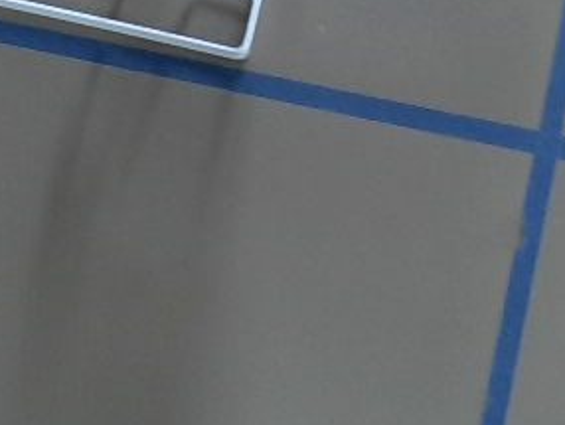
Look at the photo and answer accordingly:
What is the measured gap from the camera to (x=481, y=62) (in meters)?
0.388

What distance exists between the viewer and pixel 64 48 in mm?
384

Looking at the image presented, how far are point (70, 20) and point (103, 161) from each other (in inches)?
2.41

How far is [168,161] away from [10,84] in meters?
0.075

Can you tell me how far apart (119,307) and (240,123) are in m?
0.092

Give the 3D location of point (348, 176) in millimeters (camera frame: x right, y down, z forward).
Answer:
(28, -15, 385)

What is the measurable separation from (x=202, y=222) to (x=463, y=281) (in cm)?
11.2

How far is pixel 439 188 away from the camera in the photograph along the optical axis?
1.267ft

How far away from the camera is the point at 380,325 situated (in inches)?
15.10

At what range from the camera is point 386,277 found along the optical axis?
0.384m

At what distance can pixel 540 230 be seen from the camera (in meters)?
0.387

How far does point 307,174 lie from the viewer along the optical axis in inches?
15.15

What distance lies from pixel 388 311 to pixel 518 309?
0.177ft

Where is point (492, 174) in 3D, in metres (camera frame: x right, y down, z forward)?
(0.088, -0.016, 0.387)

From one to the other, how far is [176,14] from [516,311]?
0.189 m

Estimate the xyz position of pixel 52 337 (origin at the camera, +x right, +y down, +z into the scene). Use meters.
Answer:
(-0.097, 0.052, 0.380)

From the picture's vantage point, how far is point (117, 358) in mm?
380

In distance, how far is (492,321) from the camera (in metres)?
0.385
